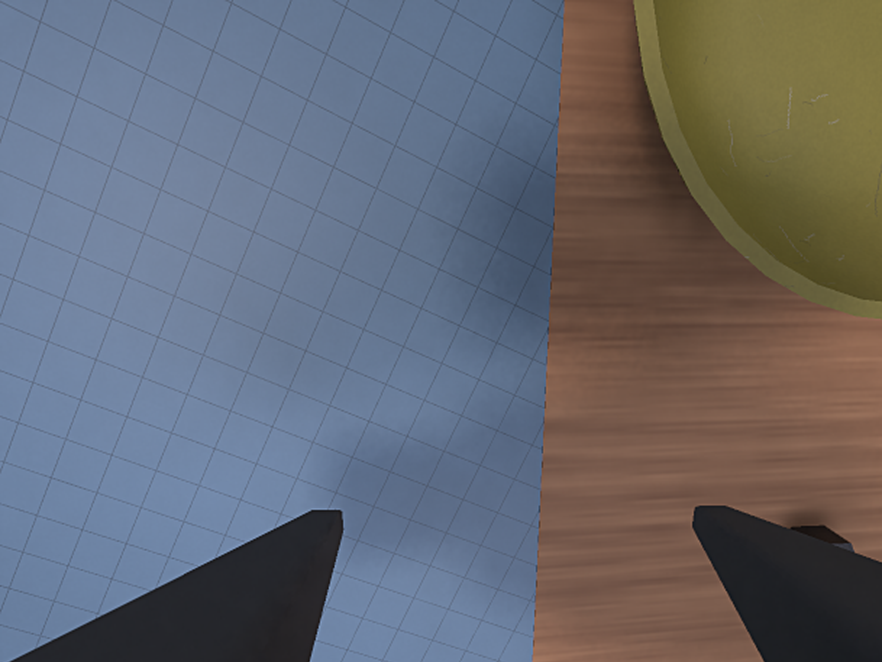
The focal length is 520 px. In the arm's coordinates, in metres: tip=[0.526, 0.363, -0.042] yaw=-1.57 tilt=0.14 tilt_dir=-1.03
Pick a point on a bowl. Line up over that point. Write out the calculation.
Bowl: pixel (803, 138)
Where the gripper would land: (488, 451)
Error right in the image ~ 0.066 m
Error up in the image ~ 0.068 m
Image right, in the arm's axes = (cos(yaw), sin(yaw)) = (cos(-1.57), sin(-1.57)) = (0.001, -1.000)
Image up, in the arm's axes = (-sin(yaw), cos(yaw)) = (1.000, 0.001)
Move = error right * image right + error up * image up = 0.066 * (0.001, -1.000) + 0.068 * (1.000, 0.001) = (0.068, -0.066) m
New position = tip + move = (0.526, 0.363) + (0.068, -0.066) = (0.594, 0.297) m
Distance to move = sqrt(0.068**2 + (-0.066)**2) = 0.095 m
Lined up to begin with (within 0.02 m)? 0.095 >= 0.02, so no
